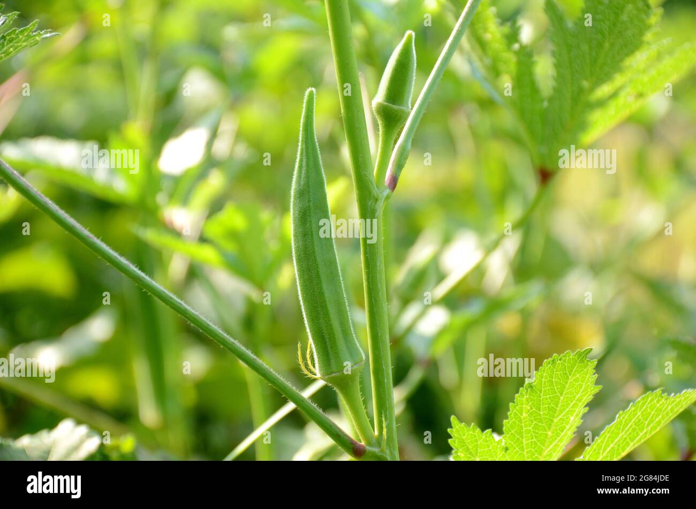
What's the depth of the green serrated leaf located at (x=550, y=407) in this frame?
A. 586 mm
B. 380 mm
B
In this picture, how far from the camera is the ridged okra pod located at (x=324, y=278)?
A. 377 mm
B. 179 mm
A
Before I go further, how long is the ridged okra pod located at (x=324, y=278)?
A. 90 mm
B. 135 mm
B
